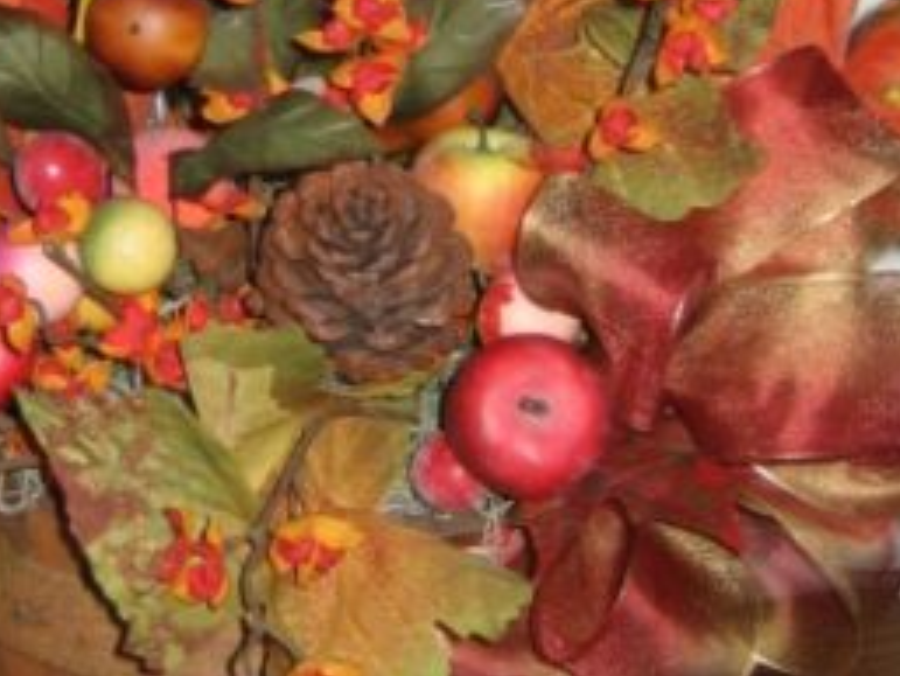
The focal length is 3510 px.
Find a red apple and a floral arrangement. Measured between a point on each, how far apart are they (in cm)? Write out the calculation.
Red apple: at (527, 415), depth ≈ 84.4 cm
Floral arrangement: at (334, 117), depth ≈ 85.5 cm
Offset in the image plane ≈ 8.5 cm
Depth offset = 85.5 - 84.4 = 1.1 cm
Distance = sqrt(offset in the image plane^2 + depth offset^2) = sqrt(8.5^2 + 1.1^2) = 8.6 cm
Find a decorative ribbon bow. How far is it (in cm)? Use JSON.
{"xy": [695, 565], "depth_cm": 87.0}
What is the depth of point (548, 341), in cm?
85.3
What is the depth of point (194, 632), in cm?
84.5
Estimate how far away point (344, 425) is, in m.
0.85
